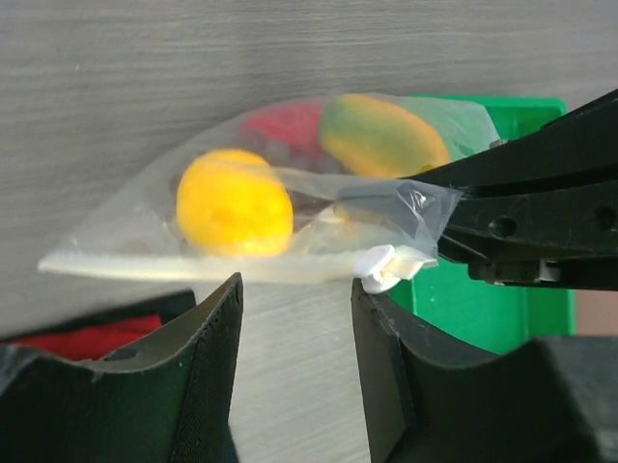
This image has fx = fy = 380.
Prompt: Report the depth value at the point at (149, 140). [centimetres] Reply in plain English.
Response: Approximately 34.0 centimeters.

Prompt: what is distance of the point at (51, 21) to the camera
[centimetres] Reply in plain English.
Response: That's 30.8 centimeters.

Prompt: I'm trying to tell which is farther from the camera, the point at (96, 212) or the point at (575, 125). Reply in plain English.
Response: The farther one is the point at (96, 212).

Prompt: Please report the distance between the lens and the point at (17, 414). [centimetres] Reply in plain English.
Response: That's 3.5 centimeters.

